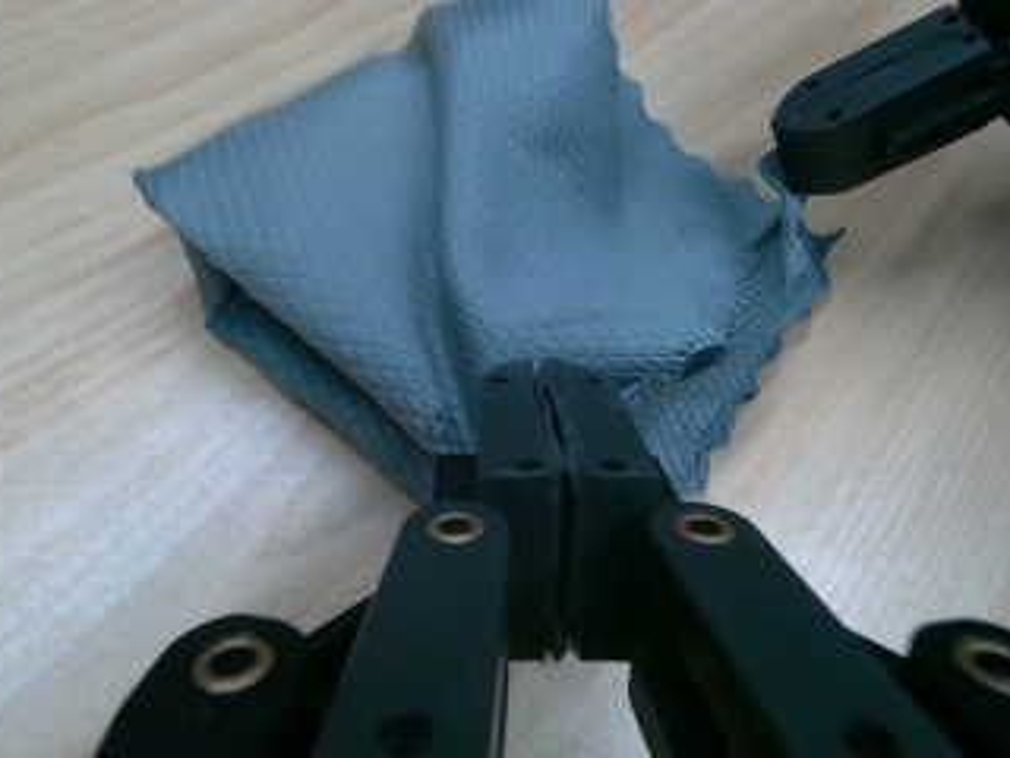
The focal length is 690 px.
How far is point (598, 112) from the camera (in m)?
0.145
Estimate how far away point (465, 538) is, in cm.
7.0
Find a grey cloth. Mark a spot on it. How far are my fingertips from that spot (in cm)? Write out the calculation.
Where the fingertips would meet: pixel (529, 425), depth ~ 11.4 cm
Grey cloth: pixel (449, 222), depth ~ 11.4 cm
Forward = object depth - fingertip depth = 11.4 - 11.4 = 0.0 cm
Right of the fingertips ~ -1.3 cm
Down from the fingertips ~ -3.3 cm
Total distance = sqrt(forward**2 + right**2 + down**2) = sqrt(0.0**2 + (-1.3)**2 + (-3.3)**2) = 3.5 cm
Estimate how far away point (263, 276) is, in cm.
10.8
